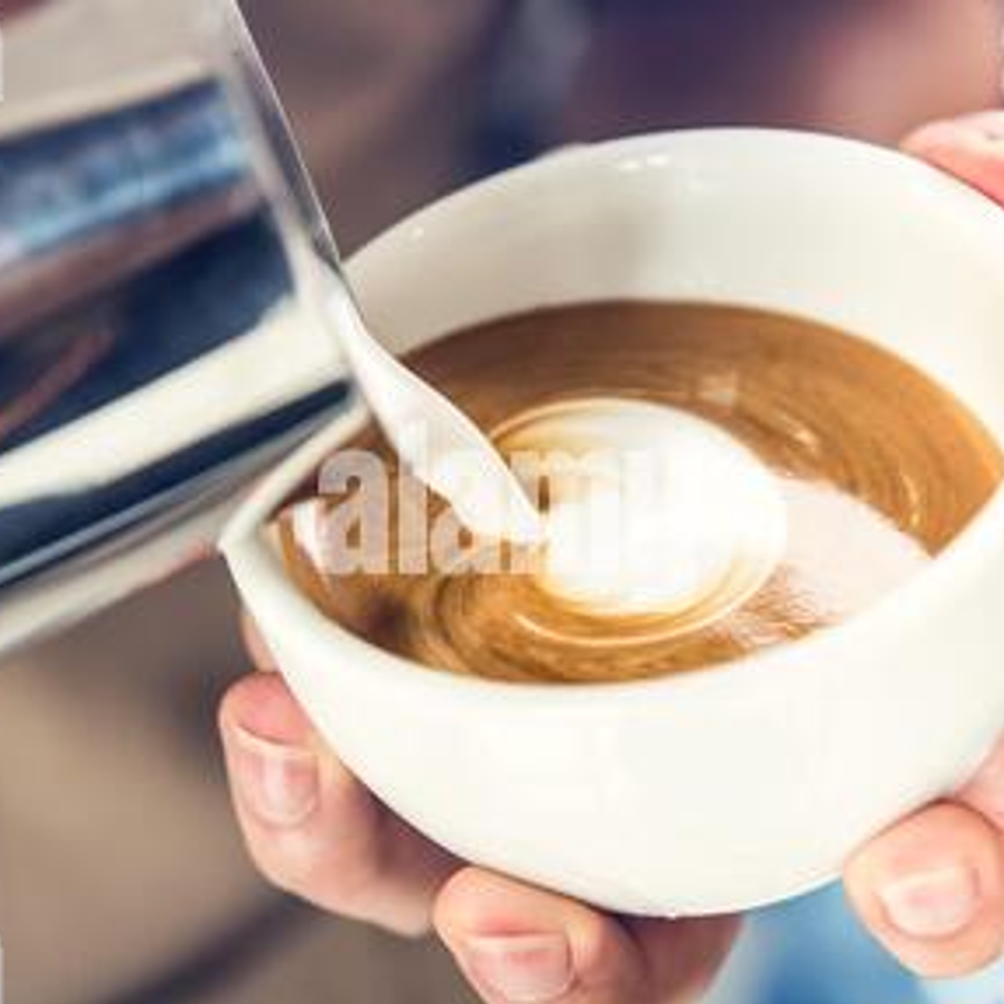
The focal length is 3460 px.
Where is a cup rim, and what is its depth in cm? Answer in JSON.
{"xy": [753, 662], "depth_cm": 36.5}
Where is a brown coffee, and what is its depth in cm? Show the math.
Pixel: (690, 365)
Edge pixels: (292, 568), (977, 428)
Size in pixels = √((977 − 292)² + (568 − 428)²) = 699 px
Real size ≈ 8.4 cm
Depth = focal length × real size / size in pixels = 3460 × 8.4 / 699 = 41.6 cm
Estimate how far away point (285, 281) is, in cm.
35.3
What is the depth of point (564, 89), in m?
0.518
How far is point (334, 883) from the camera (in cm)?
47.3
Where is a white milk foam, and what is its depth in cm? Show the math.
Pixel: (648, 508)
Edge pixels: (498, 439), (774, 568)
Size in pixels = √((774 − 498)² + (568 − 439)²) = 305 px
Real size ≈ 3.7 cm
Depth = focal length × real size / size in pixels = 3460 × 3.7 / 305 = 42.0 cm
